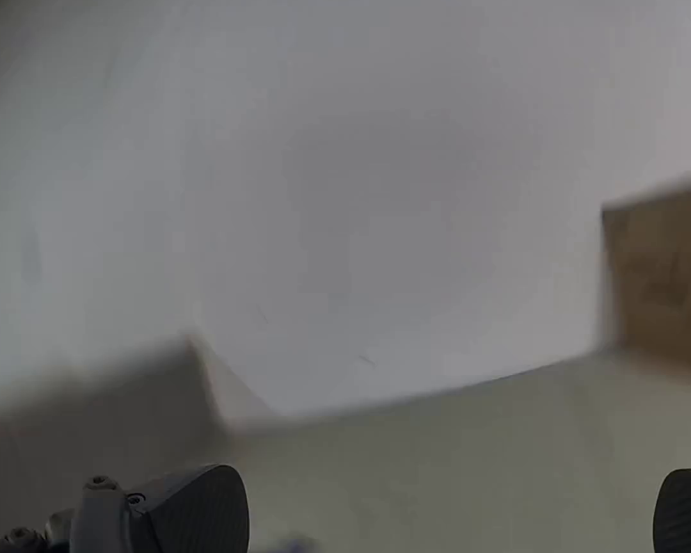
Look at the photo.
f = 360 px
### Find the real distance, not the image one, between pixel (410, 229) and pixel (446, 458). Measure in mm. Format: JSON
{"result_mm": 726}

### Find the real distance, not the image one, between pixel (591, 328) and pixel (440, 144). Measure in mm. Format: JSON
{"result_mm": 835}

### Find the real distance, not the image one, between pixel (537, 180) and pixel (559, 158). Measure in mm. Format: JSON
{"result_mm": 123}

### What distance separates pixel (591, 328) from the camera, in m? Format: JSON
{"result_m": 1.057}

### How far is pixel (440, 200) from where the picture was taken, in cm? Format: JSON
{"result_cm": 113.2}

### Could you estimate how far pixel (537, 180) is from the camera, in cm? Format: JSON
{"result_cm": 107.0}

